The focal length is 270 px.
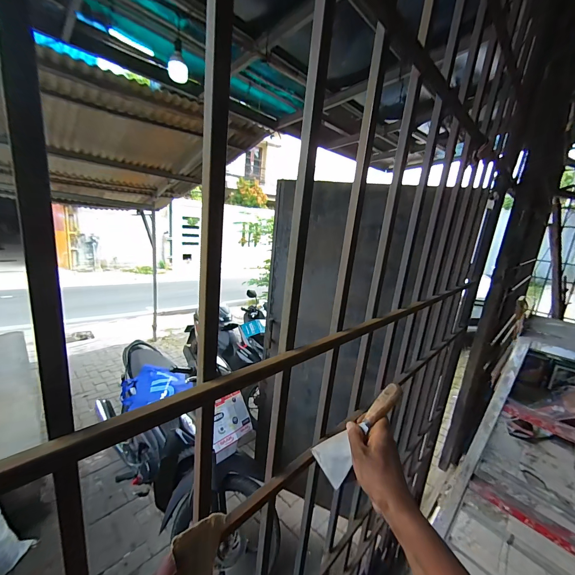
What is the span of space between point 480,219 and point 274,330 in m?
1.088

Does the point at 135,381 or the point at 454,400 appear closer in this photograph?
the point at 454,400

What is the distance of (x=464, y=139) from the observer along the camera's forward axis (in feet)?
2.123

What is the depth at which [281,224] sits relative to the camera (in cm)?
144.8

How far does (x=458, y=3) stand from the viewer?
1.504 ft

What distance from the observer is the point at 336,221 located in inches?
53.88

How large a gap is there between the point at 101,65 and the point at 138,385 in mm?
2081

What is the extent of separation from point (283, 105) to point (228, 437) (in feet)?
8.275

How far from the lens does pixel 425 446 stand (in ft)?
4.199

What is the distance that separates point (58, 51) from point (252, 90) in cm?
116.0

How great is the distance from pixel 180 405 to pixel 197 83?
2.321 meters

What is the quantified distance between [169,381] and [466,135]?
1996mm

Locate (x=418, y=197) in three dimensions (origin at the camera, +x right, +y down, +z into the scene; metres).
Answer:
(0.256, -0.176, 0.538)

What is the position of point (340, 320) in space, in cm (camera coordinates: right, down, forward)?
(8.4, 5.2, 42.9)

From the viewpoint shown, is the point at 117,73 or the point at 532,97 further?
the point at 117,73

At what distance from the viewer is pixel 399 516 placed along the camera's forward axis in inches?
12.83

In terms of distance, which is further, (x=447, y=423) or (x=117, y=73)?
(x=117, y=73)

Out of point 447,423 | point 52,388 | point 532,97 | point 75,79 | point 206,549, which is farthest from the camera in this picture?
point 75,79

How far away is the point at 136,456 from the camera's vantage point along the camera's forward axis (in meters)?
1.847

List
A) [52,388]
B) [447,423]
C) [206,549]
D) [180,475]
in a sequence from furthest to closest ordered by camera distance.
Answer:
[180,475]
[447,423]
[206,549]
[52,388]

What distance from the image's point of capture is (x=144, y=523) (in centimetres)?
177.1

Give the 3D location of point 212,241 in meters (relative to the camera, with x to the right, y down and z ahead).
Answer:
(-0.065, -0.040, 0.237)

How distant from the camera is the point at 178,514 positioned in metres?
1.410
